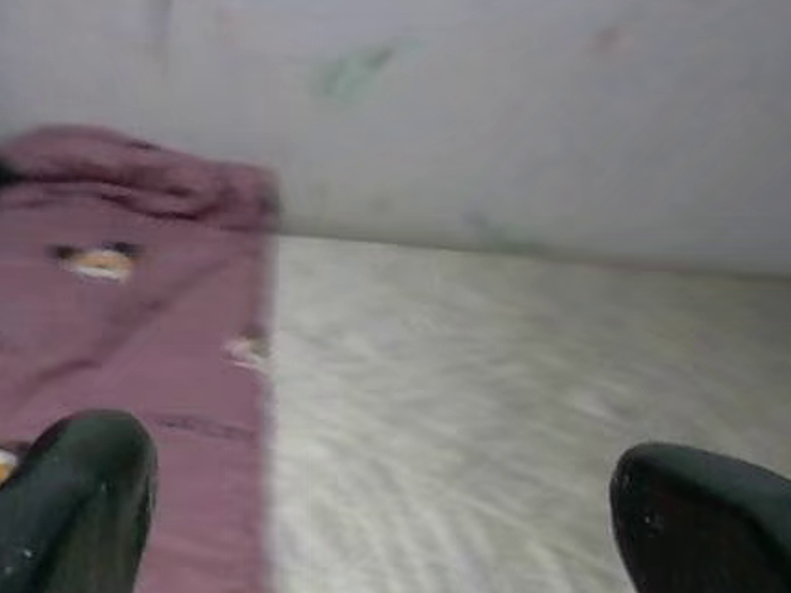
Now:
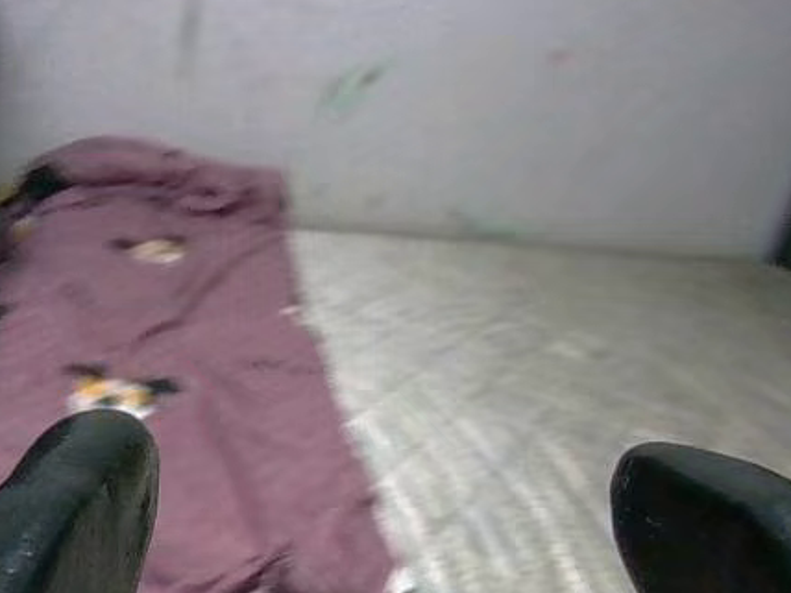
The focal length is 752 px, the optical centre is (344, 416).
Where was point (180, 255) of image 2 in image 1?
[127, 270]
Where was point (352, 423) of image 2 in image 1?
[273, 513]
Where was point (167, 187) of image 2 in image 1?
[132, 185]
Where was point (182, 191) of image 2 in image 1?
[149, 190]
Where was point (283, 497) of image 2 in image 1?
out of view
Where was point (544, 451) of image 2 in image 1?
[528, 562]
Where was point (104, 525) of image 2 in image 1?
on the gripper
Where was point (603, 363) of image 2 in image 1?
[631, 424]
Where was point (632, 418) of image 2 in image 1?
hidden
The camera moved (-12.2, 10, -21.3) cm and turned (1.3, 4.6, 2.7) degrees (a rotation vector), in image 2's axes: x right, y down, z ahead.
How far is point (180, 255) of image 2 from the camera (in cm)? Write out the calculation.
Match in image 1: (127, 270)
Lens distortion: small
Corrected for the turn = (127, 270) rotated by (-1.3, -4.6, -2.7) degrees = (54, 296)
Shift in x = 54 - 180 = -126 px
Pixels from centre = 54 - 344 = -290 px
Depth = (focal length * move right - pixels from centre * move ahead) / shift = (752 * (-12.2) - (-290) * (-21.3)) / (-126) = (-9174.4 - 6177) / (-126) = -15351.4 / (-126) = 121.8 cm
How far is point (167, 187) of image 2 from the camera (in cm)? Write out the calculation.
Match in image 1: (132, 185)
Lens distortion: small
Corrected for the turn = (132, 185) rotated by (-1.3, -4.6, -2.7) degrees = (56, 209)
Shift in x = 56 - 167 = -111 px
Pixels from centre = 56 - 344 = -288 px
Depth = (focal length * move right - pixels from centre * move ahead) / shift = (752 * (-12.2) - (-288) * (-21.3)) / (-111) = (-9174.4 - 6134.4) / (-111) = -15308.8 / (-111) = 137.9 cm
